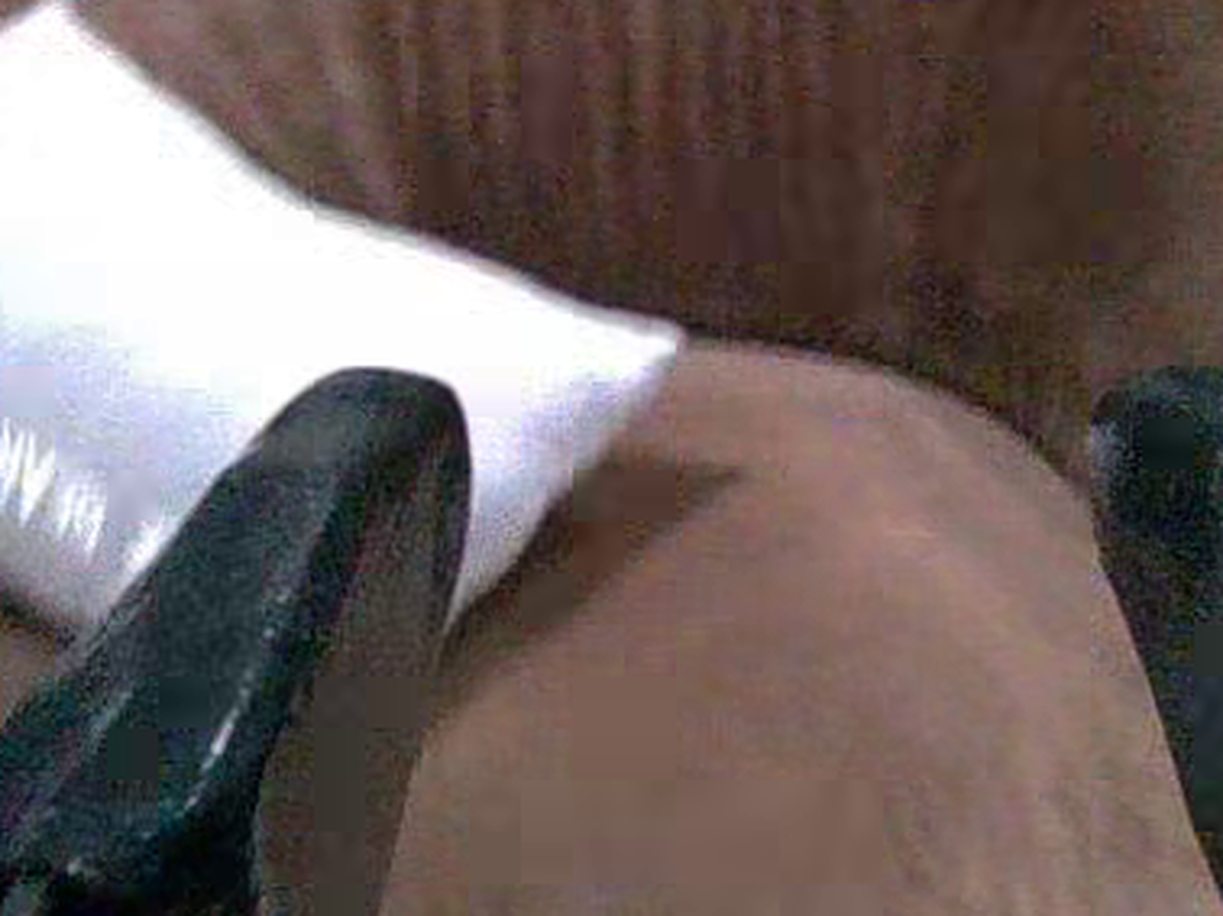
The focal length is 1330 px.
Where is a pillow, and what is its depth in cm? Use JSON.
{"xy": [40, 305], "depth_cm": 54.2}
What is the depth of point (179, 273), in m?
0.55
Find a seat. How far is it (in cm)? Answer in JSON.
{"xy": [988, 79], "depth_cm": 70.0}
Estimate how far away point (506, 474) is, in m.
0.54
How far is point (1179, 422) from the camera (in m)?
0.09
